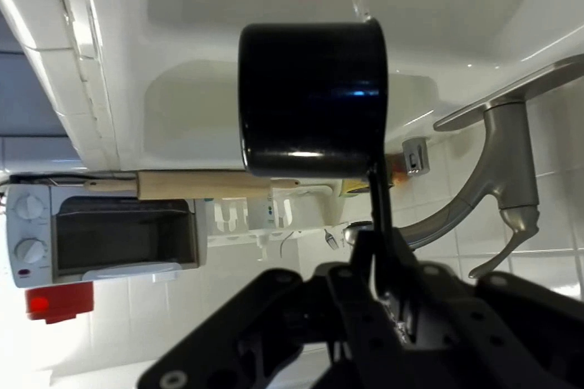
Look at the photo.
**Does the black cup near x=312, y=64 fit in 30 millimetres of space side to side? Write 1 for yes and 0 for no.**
0

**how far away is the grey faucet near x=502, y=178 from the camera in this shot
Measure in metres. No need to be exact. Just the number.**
0.55

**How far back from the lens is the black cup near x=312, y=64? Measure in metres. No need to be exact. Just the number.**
0.14

